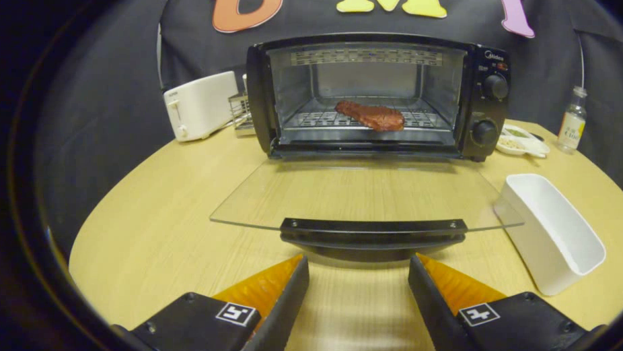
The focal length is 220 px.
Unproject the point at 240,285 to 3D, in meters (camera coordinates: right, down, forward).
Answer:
(-0.045, 0.071, 0.104)

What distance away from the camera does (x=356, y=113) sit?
0.28 metres

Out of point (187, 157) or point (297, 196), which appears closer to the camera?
point (297, 196)

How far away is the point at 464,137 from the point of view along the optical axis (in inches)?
8.82

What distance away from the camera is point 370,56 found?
267 mm

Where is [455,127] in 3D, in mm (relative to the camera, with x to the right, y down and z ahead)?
(186, -75, 234)

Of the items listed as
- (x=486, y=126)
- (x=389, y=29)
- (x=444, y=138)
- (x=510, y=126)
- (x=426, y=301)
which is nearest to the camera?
(x=426, y=301)

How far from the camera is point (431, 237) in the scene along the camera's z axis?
0.13 m

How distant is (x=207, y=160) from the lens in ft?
1.21

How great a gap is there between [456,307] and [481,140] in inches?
9.76

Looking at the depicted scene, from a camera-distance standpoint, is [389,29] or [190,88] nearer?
[190,88]

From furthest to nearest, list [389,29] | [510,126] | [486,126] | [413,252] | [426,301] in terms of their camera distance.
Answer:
[389,29] > [510,126] > [486,126] > [413,252] > [426,301]

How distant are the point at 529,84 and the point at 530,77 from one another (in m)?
0.03

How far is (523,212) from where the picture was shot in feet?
0.40

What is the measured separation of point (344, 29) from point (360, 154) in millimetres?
512

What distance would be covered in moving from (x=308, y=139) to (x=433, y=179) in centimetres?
17.8

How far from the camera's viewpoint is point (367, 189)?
242mm

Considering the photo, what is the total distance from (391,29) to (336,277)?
27.09 inches

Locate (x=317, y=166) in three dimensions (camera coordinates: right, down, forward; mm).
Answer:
(8, -14, 298)

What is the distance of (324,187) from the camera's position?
0.26 m

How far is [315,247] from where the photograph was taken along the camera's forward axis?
14.9cm

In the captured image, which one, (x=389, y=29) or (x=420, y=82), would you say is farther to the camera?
(x=389, y=29)

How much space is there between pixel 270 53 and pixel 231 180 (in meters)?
0.20
